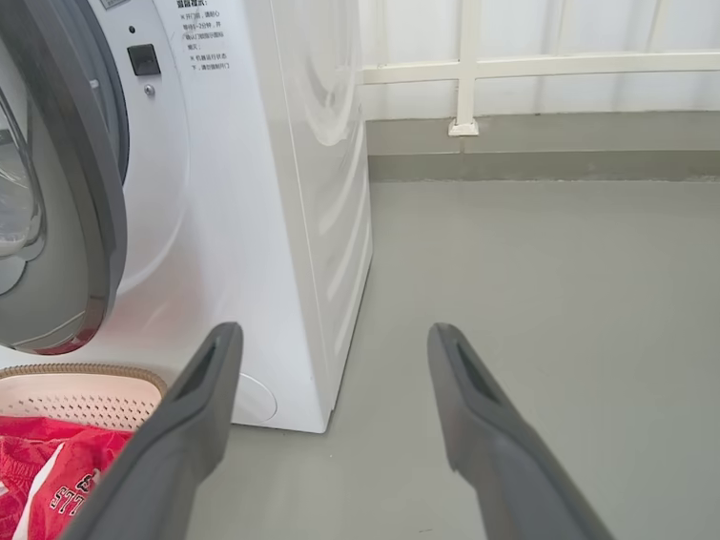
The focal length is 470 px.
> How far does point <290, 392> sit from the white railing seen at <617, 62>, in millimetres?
approx. 973 mm
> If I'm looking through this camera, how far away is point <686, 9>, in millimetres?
approx. 958 mm
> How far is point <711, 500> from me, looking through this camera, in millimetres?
approx. 484 mm
